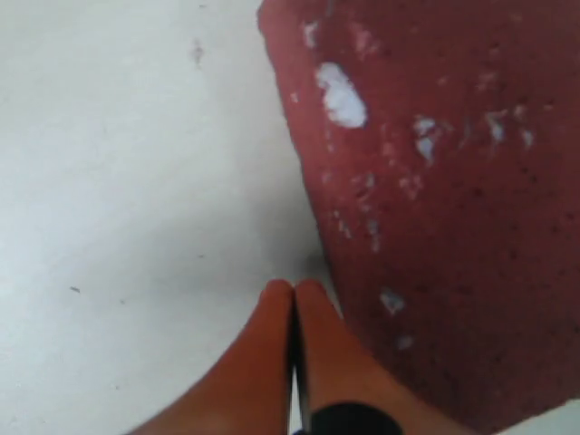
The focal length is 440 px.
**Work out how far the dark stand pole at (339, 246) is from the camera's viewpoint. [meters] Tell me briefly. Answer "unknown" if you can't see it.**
unknown

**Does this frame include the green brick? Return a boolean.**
false

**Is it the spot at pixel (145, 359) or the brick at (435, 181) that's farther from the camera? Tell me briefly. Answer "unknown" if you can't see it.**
The farther one is the spot at pixel (145, 359).

